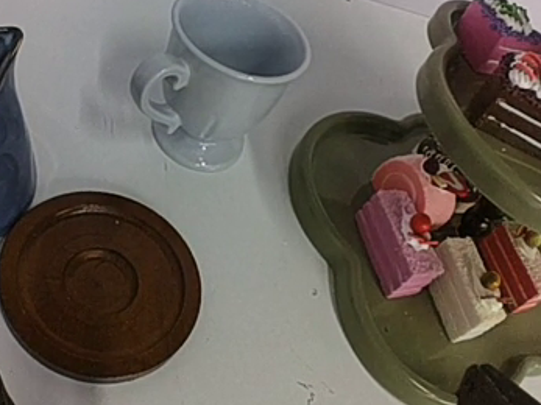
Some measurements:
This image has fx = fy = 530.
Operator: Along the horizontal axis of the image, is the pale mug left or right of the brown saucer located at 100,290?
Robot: right
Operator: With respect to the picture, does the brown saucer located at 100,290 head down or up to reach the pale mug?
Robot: up
